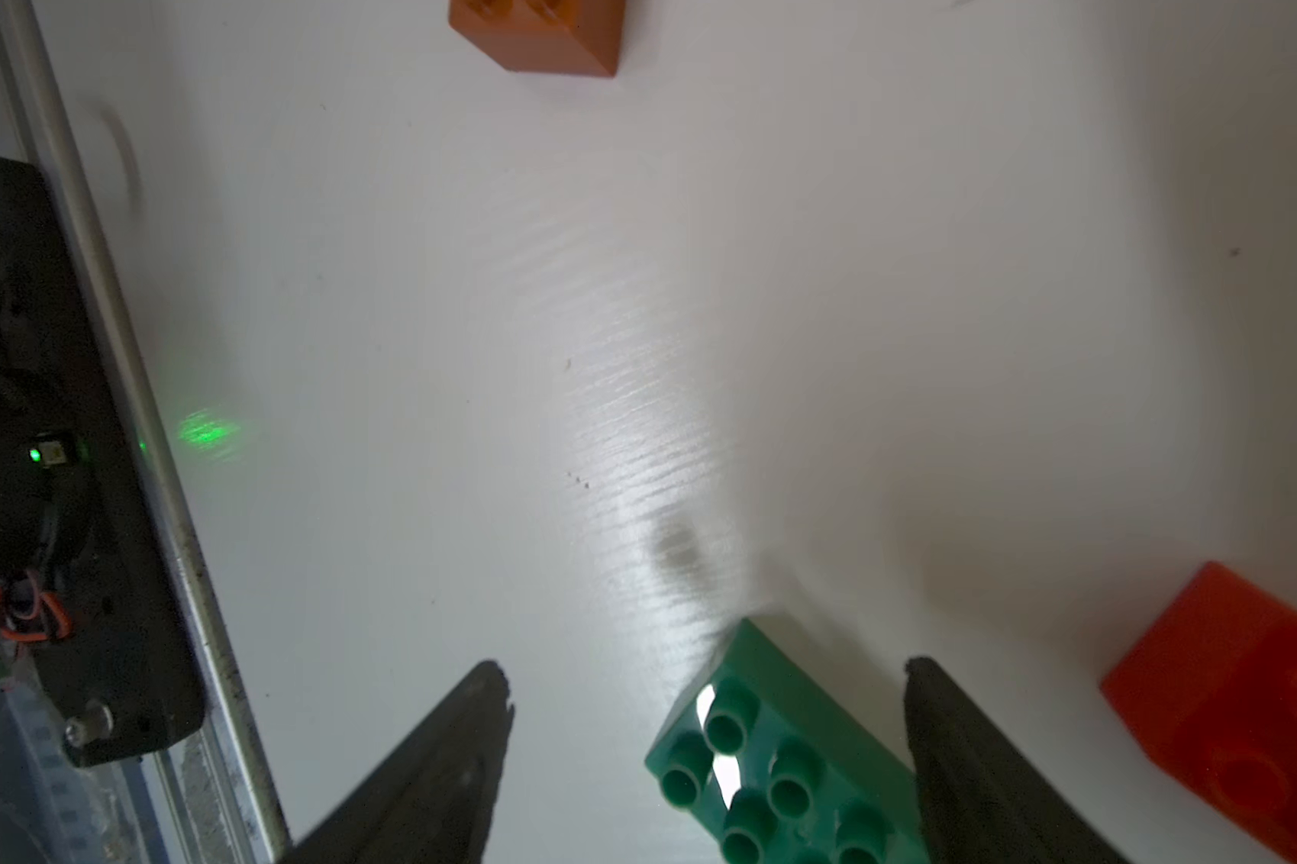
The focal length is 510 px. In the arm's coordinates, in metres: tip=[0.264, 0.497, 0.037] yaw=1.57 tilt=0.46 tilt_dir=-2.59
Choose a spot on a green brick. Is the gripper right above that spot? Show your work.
Green brick: pixel (779, 753)
Where the gripper would land: (712, 660)
Error right in the picture ≈ 0.014 m
Error up in the picture ≈ -0.015 m
Picture right, in the arm's axes = (cos(yaw), sin(yaw)) = (cos(1.57), sin(1.57)) = (0.001, 1.000)
Picture up, in the arm's axes = (-sin(yaw), cos(yaw)) = (-1.000, 0.001)
Move = error right × picture right + error up × picture up = 0.014 × (0.001, 1.000) + (-0.015) × (-1.000, 0.001) = (0.015, 0.014) m
New position = tip + move = (0.264, 0.497) + (0.015, 0.014) = (0.279, 0.511) m
Length of the move = √(0.015² + 0.014²) = 0.021 m
Lined up (within 0.02 m)? 0.021 ≥ 0.02, so no
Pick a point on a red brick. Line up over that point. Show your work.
Red brick: pixel (1260, 707)
Where the gripper would land: (712, 660)
Error right in the picture ≈ 0.088 m
Error up in the picture ≈ 0.008 m, after correcting for the viewing angle (in raw pixels, the point is below the landing spot)
Picture right, in the arm's axes = (cos(yaw), sin(yaw)) = (cos(1.57), sin(1.57)) = (0.001, 1.000)
Picture up, in the arm's axes = (-sin(yaw), cos(yaw)) = (-1.000, 0.001)
Move = error right × picture right + error up × picture up = 0.088 × (0.001, 1.000) + 0.008 × (-1.000, 0.001) = (-0.008, 0.088) m
New position = tip + move = (0.264, 0.497) + (-0.008, 0.088) = (0.256, 0.585) m
Length of the move = √((-0.008)² + 0.088²) = 0.088 m
Lined up already (within 0.02 m)? 0.088 ≥ 0.02, so no
